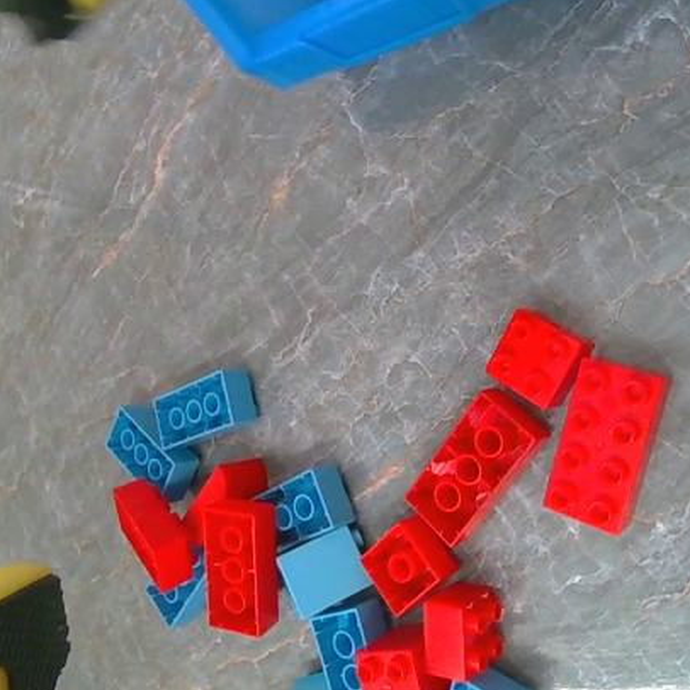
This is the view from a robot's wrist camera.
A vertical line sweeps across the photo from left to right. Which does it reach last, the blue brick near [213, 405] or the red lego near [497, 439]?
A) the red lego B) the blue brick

A)

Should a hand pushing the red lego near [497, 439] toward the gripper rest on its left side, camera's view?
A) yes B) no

B)

